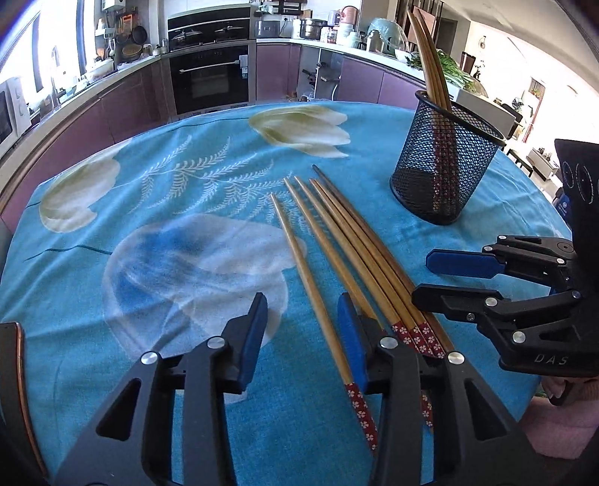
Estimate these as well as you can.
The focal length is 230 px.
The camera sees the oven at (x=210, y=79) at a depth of 65.3 inches.
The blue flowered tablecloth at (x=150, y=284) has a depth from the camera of 4.9 inches.
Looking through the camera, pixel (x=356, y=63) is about 37.7 inches away.
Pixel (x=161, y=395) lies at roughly 2.1 inches from the camera.
